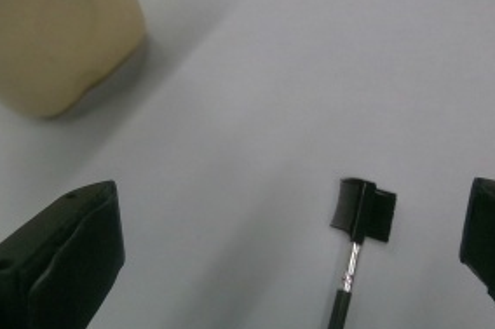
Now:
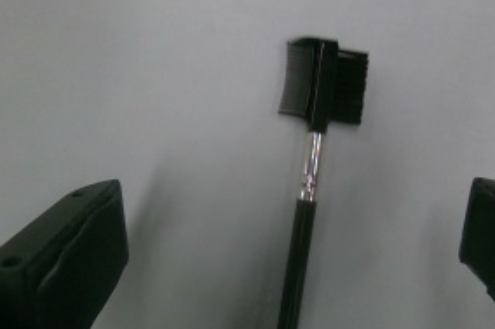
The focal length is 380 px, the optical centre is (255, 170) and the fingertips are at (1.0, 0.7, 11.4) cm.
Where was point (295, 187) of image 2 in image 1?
[337, 280]
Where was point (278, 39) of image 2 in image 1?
[334, 177]
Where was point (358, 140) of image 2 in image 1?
[386, 252]
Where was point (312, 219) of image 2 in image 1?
[348, 307]
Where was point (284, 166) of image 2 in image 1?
[331, 263]
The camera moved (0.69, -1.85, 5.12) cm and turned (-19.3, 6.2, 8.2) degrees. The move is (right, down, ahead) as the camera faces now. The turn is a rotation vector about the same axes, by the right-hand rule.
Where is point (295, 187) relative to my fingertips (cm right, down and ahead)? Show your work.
In image 1: (337, 280)
Lens distortion: small
With the camera's turn undone = (337, 280) rotated by (19.3, -6.2, -8.2) degrees = (298, 139)
Parallax in y = 139 - 187 = -48 px
Pixels from centre = 139 - 170 = -31 px
Depth = (focal length * move down - pixels from centre * move ahead) / parallax = (380 * (-1.85) - (-31) * 5.12) / (-48) = (-703 - (-158.72)) / (-48) = -544.28 / (-48) = 11.3 cm
Right of the camera = (x - centre x) * depth / focal length = (295 - 255) * 11.3 / 380 = 1.2 cm
Down from the camera = (y - centre y) * depth / focal length = (187 - 170) * 11.3 / 380 = 0.5 cm
Offset = (right, down, depth) - fingertips = (1.2, 0.5, 11.3) - (1.0, 0.7, 11.4) = (0.2, -0.2, -0.1) cm
Would closing now pinch that exact spot? yes
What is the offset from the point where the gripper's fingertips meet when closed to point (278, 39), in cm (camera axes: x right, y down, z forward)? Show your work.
In image 1: (334, 177)
Lens distortion: small
With the camera's turn undone = (334, 177) rotated by (19.3, -6.2, -8.2) degrees = (286, 37)
Parallax in x = 286 - 278 = 8 px, too small to triangulate
Depth ~ 12.0 cm
Right of the camera = (x - centre x) * depth / focal length = (278 - 255) * 12.0 / 380 = 0.7 cm
Down from the camera = (y - centre y) * depth / focal length = (39 - 170) * 12.0 / 380 = -4.1 cm
Offset = (right, down, depth) - fingertips = (0.7, -4.1, 12.0) - (1.0, 0.7, 11.4) = (-0.3, -4.8, 0.6) cm
Would closing now pinch that exact spot? no
